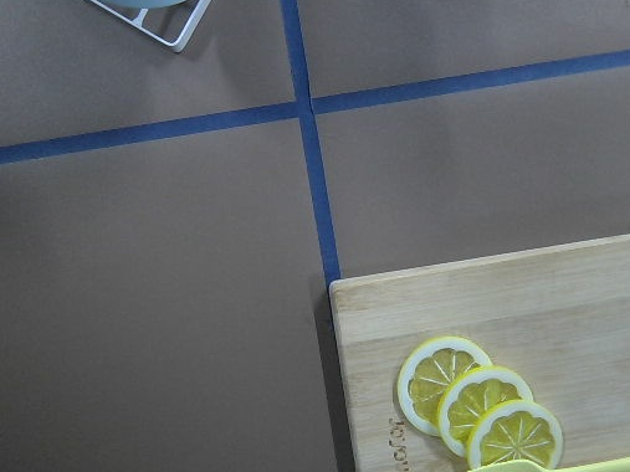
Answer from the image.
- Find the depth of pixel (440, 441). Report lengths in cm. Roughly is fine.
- 35 cm
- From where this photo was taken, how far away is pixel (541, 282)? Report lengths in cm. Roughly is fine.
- 35 cm
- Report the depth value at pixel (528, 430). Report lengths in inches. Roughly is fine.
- 14 in
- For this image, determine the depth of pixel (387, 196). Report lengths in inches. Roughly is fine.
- 14 in
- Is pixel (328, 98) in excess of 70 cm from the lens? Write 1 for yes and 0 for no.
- 0
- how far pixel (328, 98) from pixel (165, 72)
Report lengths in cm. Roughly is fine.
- 10 cm
